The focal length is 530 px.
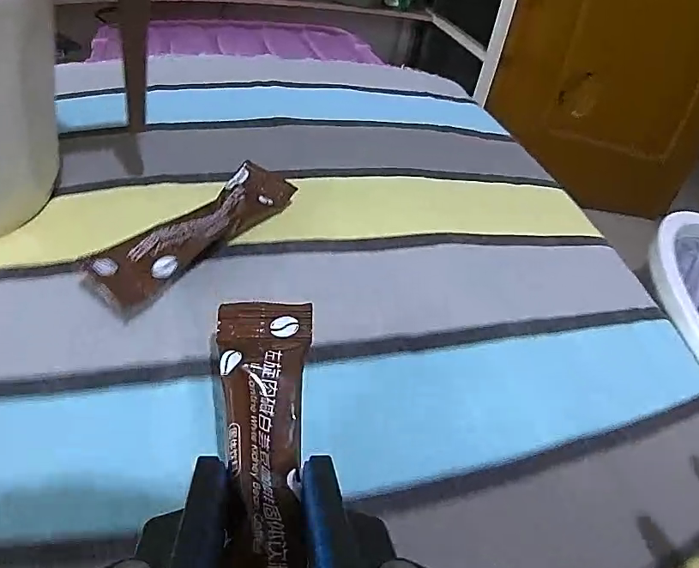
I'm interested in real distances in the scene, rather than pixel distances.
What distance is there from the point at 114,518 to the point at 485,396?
0.389 ft

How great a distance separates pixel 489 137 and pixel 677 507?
24.5 cm

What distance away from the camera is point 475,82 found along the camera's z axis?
1010 mm

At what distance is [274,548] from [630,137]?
1.486m

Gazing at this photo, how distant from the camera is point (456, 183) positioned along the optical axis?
267 millimetres

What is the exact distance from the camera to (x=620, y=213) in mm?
1472

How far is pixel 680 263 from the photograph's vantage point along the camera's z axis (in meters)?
0.339

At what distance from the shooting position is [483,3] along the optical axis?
38.29 inches

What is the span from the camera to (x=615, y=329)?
212 millimetres

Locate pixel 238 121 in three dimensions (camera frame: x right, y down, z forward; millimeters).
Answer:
(-57, -88, 269)

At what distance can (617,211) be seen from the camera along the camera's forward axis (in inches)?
57.22

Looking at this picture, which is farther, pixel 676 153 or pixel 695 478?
pixel 676 153

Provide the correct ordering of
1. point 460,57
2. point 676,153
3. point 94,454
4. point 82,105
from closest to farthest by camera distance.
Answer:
1. point 94,454
2. point 82,105
3. point 460,57
4. point 676,153

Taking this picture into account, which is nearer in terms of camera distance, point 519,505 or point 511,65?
point 519,505

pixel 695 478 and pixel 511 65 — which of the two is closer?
pixel 695 478

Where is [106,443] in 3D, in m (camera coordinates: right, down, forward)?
(-0.065, 0.042, 0.126)

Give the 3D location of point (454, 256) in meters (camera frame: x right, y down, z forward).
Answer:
(0.044, -0.012, 0.219)

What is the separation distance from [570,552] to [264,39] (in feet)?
3.250

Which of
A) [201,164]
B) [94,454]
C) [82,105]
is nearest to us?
[94,454]

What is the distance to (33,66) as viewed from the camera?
149 millimetres

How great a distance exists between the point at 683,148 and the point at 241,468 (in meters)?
1.681

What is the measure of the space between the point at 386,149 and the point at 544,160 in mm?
1129

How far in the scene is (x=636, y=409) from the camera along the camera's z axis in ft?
0.593
